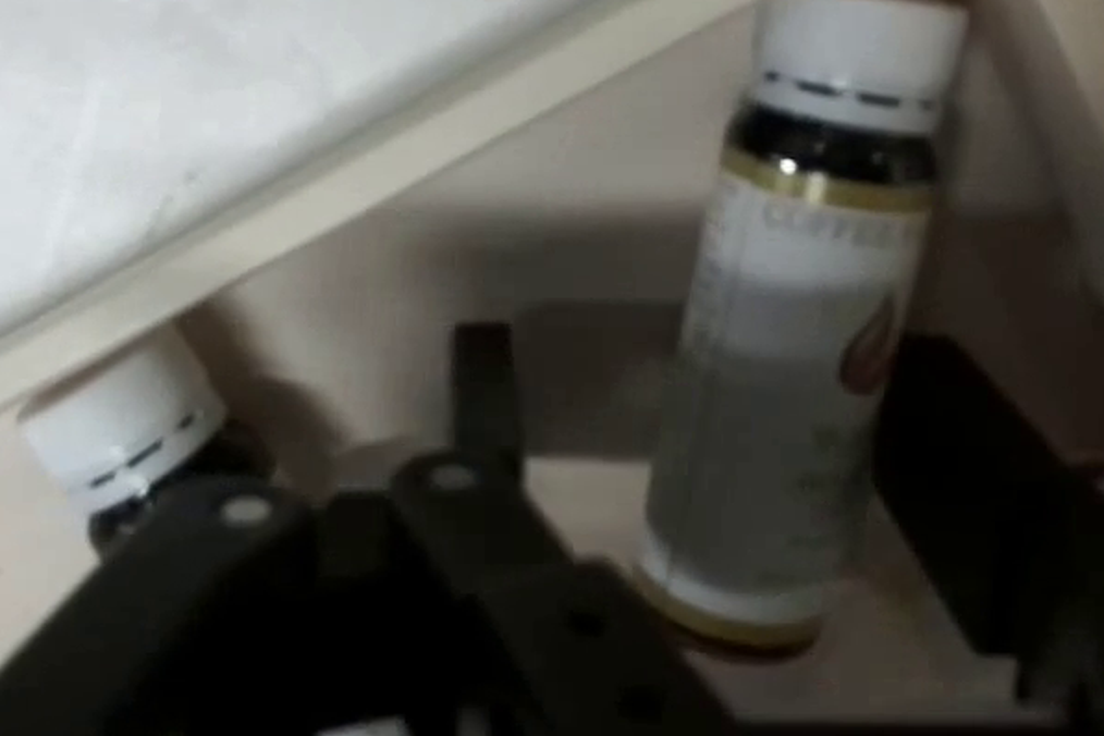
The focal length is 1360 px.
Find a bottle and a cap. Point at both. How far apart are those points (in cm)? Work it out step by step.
Bottle: at (820, 209), depth: about 14.5 cm
Cap: at (122, 422), depth: about 15.8 cm
Difference across the image: about 8.1 cm
Depth difference = 15.8 - 14.5 = 1.3 cm
Distance = sqrt(difference across the image^2 + depth difference^2) = sqrt(8.1^2 + 1.3^2) = 8.2 cm
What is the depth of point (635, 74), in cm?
16.5
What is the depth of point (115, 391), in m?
0.158
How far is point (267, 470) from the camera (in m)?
0.167
